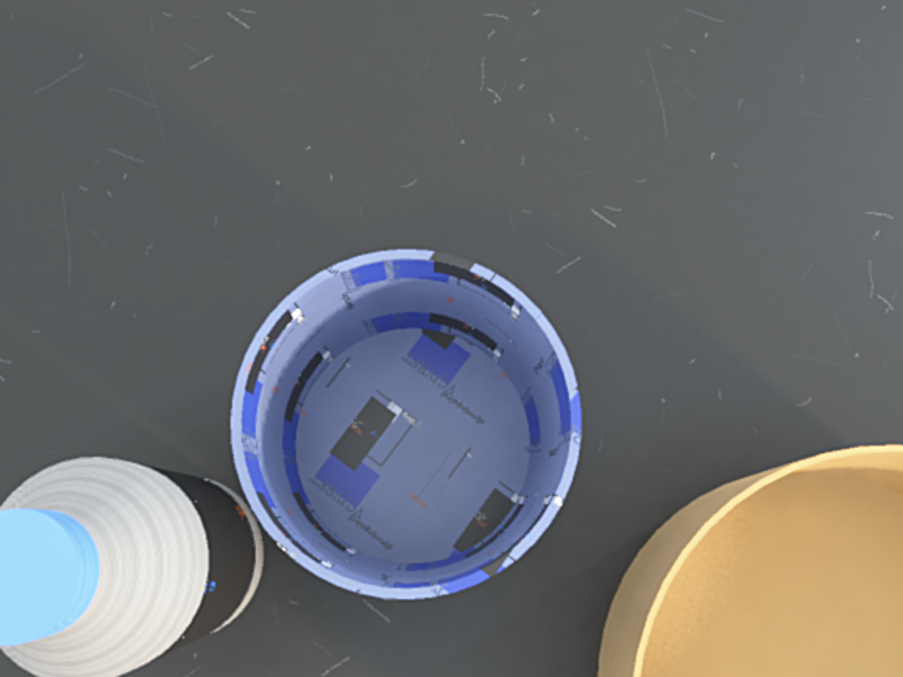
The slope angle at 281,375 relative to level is 87 degrees.
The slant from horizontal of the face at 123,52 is 0 degrees.
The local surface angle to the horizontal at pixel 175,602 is 58 degrees.
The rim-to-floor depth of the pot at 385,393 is 81 mm.
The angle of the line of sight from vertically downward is 12 degrees.
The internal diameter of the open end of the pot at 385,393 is 99 mm.
